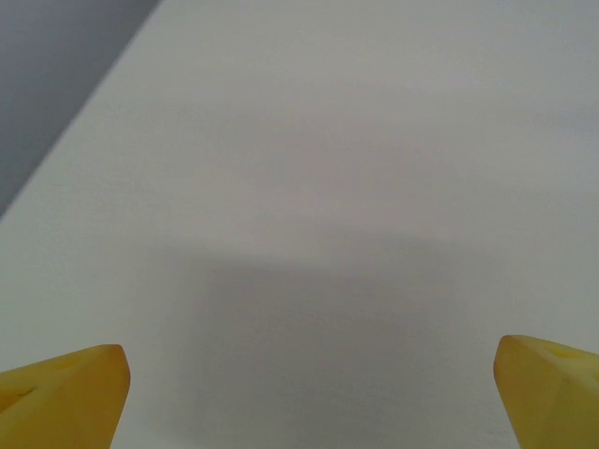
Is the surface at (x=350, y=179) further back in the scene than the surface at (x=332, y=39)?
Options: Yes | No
No
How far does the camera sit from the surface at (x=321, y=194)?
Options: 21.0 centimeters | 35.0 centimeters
21.0 centimeters
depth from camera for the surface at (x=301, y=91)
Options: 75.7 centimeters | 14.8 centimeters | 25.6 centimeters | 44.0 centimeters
25.6 centimeters
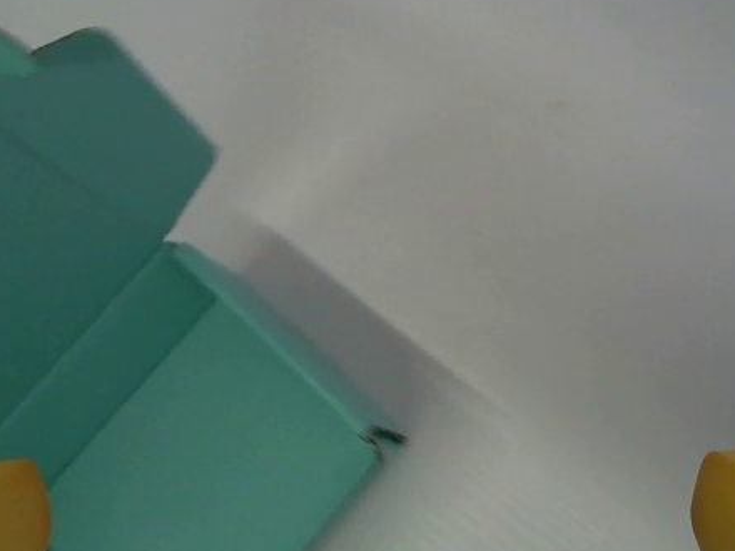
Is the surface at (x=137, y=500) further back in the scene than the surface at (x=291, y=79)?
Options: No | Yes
No
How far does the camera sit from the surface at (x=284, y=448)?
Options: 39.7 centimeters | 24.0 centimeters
24.0 centimeters
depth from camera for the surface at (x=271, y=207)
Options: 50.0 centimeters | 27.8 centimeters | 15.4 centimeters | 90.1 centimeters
27.8 centimeters
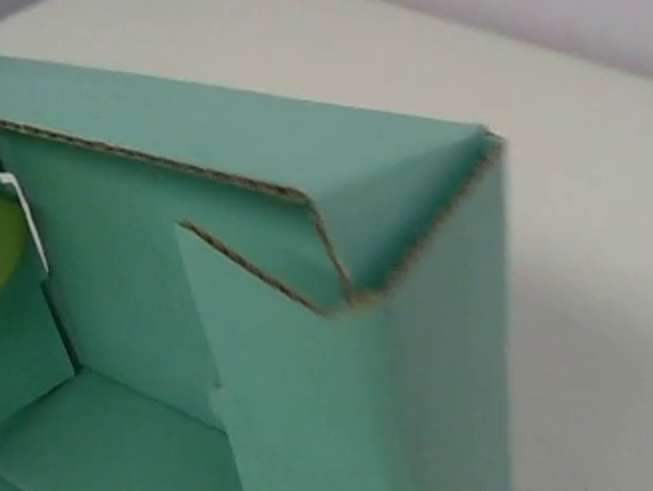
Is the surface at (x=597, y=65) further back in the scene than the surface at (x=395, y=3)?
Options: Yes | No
No
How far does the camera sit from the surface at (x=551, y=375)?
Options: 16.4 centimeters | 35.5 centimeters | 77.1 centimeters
35.5 centimeters
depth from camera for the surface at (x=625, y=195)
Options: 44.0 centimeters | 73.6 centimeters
44.0 centimeters
